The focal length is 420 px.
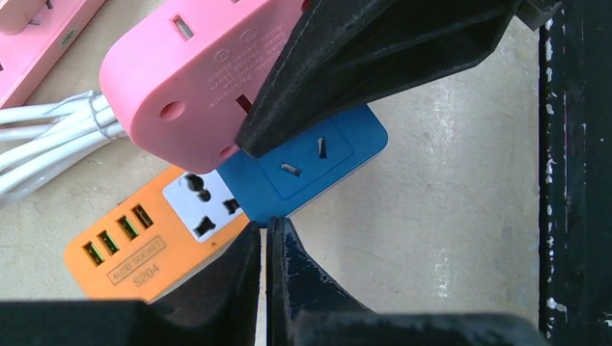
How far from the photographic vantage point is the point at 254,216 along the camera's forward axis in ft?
0.48

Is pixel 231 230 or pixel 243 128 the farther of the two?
pixel 231 230

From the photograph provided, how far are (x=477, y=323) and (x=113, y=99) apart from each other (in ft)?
0.27

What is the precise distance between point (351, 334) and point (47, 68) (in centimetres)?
26.3

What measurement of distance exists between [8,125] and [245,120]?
0.19m

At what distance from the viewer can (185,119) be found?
0.10 m

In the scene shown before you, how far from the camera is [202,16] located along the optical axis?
8.5 cm

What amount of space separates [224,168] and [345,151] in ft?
0.14

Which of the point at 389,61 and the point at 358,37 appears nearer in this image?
the point at 358,37

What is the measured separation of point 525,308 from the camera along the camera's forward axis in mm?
238

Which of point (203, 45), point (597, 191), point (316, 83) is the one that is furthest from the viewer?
point (597, 191)

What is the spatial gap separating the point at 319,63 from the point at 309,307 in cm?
5.4

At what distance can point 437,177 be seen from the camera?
0.790ft

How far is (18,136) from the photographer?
224mm

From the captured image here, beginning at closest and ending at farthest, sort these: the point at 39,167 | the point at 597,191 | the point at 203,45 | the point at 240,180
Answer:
the point at 203,45 < the point at 240,180 < the point at 39,167 < the point at 597,191

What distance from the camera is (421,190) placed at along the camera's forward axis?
9.46 inches

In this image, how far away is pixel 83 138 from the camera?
0.682 ft

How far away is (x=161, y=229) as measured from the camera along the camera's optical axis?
207 mm

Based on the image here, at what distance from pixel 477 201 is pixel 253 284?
0.580ft

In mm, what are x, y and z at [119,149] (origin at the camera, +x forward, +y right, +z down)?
(240, -110, -14)

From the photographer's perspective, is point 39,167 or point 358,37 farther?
point 39,167

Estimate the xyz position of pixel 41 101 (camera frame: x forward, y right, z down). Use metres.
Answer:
(0.240, -0.158, -0.043)

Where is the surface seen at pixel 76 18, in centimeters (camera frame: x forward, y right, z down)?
(22.0, -12.7, -8.5)
